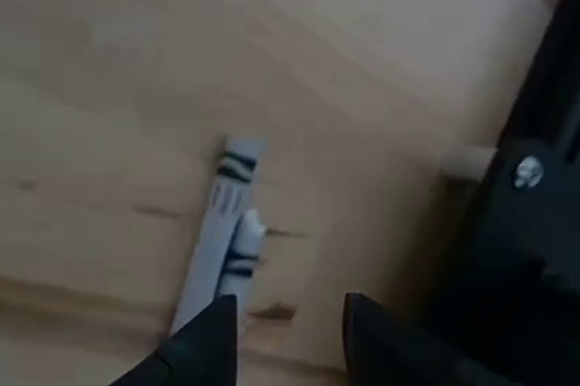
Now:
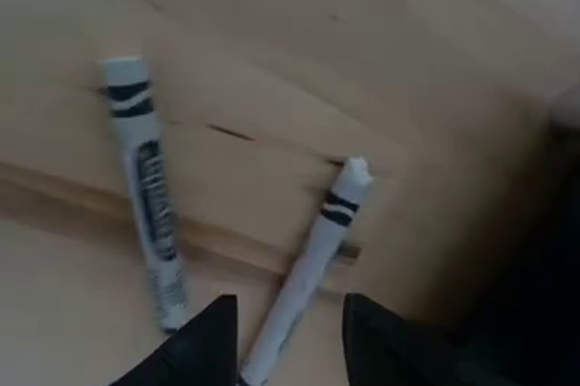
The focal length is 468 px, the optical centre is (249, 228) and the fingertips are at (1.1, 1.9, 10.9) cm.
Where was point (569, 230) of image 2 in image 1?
[475, 268]
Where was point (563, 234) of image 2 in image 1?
[471, 273]
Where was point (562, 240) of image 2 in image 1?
[471, 278]
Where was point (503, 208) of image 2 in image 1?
[415, 257]
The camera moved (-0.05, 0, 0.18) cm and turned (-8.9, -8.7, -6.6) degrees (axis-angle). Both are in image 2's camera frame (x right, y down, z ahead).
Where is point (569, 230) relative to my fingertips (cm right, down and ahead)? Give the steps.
Same point in image 1: (475, 268)
Lens distortion: small
Without the rotation = (475, 268) rotated by (8.9, 8.7, 6.6) degrees = (566, 228)
Parallax in x = 566 - 569 = -3 px, too small to triangulate
Depth by eye ≈ 12.2 cm
Right of the camera = (x - centre x) · depth / focal length = (569 - 249) · 12.2 / 468 = 8.3 cm
Down from the camera = (y - centre y) · depth / focal length = (230 - 228) · 12.2 / 468 = 0.1 cm
Offset = (right, down, depth) - fingertips = (8.3, 0.1, 12.2) - (1.1, 1.9, 10.9) = (7.2, -1.8, 1.3) cm
Between the fingers? no
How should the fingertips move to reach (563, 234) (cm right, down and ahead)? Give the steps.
Same point in image 1: (471, 273)
Lens distortion: small
Without the rotation = (471, 273) rotated by (8.9, 8.7, 6.6) degrees = (560, 233)
Parallax in x = 560 - 563 = -3 px, too small to triangulate
Depth by eye ≈ 12.3 cm
Right of the camera ≈ 8.4 cm
Down from the camera ≈ 0.2 cm
Offset = (right, down, depth) - fingertips = (8.4, 0.2, 12.3) - (1.1, 1.9, 10.9) = (7.3, -1.7, 1.4) cm
Between the fingers? no
